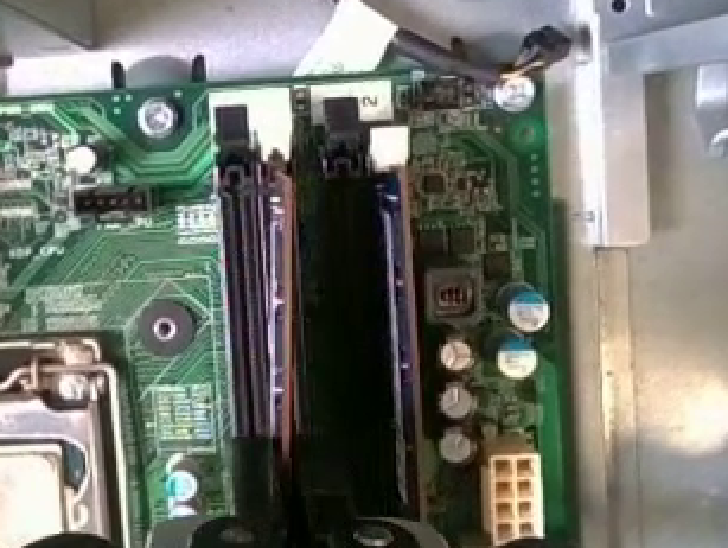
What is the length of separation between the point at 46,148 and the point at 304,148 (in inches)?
2.14

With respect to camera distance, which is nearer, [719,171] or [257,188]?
[257,188]

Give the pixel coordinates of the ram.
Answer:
(264,316)

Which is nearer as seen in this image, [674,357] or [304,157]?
[304,157]

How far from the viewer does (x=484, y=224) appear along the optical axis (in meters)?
0.197

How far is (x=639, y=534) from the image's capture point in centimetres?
22.8

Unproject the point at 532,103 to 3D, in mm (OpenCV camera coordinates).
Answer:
(33, -35, 195)

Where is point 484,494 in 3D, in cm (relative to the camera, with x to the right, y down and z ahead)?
(2.3, 4.3, 19.5)

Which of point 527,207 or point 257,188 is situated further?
point 527,207

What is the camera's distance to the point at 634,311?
221mm

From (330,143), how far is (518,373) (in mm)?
60

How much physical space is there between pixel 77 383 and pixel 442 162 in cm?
8.7

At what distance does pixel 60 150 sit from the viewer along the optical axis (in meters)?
0.184

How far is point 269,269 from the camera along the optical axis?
18.2 centimetres

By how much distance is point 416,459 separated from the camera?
18.3cm

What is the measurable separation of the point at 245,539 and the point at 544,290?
0.100 meters

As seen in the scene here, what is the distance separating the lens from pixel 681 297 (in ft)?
0.728

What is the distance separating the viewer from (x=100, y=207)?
0.186 m
